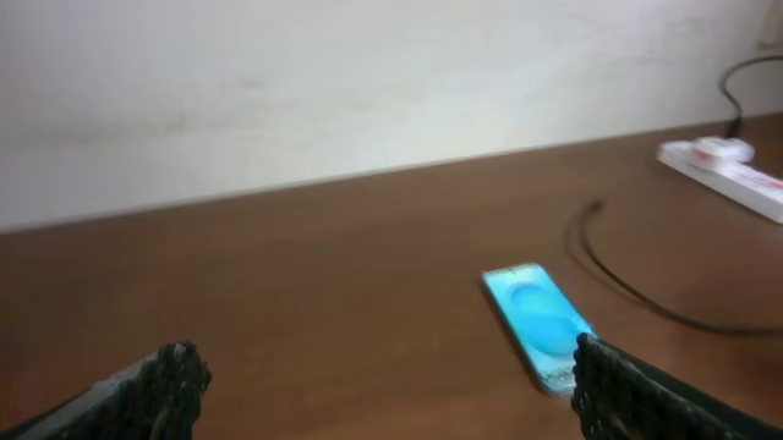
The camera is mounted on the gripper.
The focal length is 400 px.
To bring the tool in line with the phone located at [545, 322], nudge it right.
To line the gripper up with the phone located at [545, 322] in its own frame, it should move 5.7 inches right and 7.0 inches down.
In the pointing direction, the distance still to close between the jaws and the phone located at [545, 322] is 8.7 inches.
